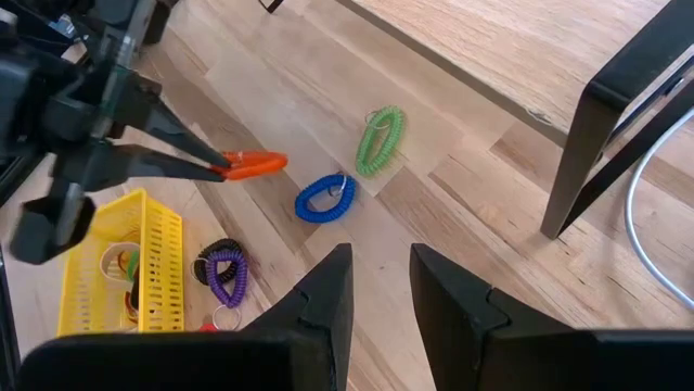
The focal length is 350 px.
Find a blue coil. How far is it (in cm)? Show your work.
Location: (331, 180)
Edge pixels: (296, 214), (354, 185)
Apparent size = sqrt((354 - 296)^2 + (214 - 185)^2) = 65 px
Real size: about 6.1 cm
Distance from the camera = focal length * real size / apparent size = 350 * 6.1 / 65 = 32.8 cm
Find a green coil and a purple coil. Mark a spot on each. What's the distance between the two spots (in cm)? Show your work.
Green coil: at (388, 117), depth: about 31.9 cm
Purple coil: at (225, 255), depth: about 32.8 cm
Difference in the image plane: about 19.8 cm
Depth difference = 32.8 - 31.9 = 0.9 cm
Distance = sqrt(difference in the image plane^2 + depth difference^2) = sqrt(19.8^2 + 0.9^2) = 19.8 cm
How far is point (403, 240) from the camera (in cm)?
28.4
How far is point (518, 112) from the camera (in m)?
0.134
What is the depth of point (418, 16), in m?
0.158
